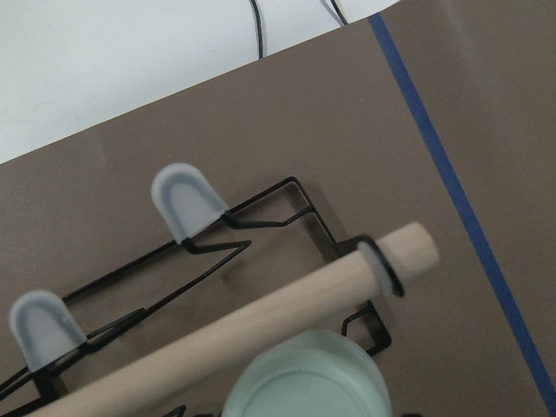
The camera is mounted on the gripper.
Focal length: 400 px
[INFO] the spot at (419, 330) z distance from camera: 28.0 centimetres
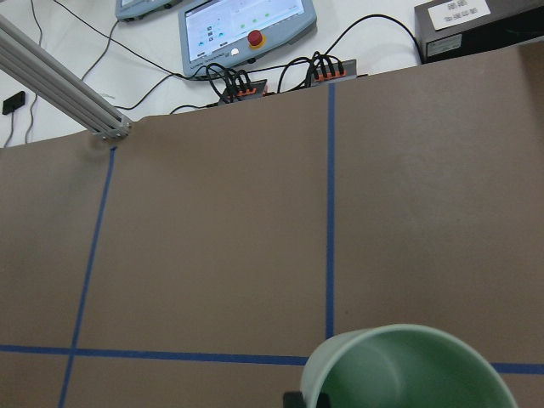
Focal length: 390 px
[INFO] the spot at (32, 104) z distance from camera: 104.2 centimetres
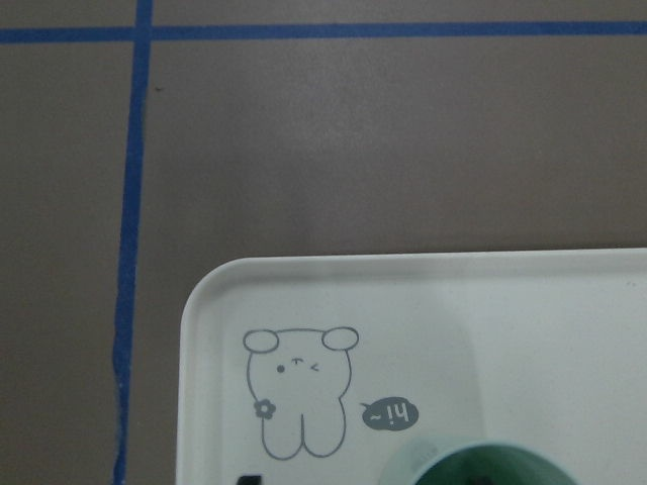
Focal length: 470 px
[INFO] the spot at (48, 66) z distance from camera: 28.1 centimetres
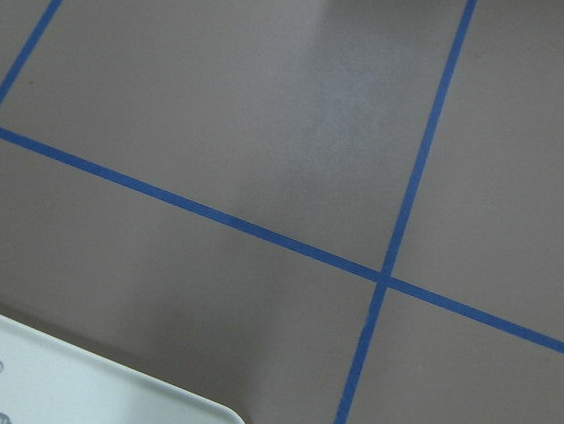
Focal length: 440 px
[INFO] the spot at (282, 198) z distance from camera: 41.6 centimetres
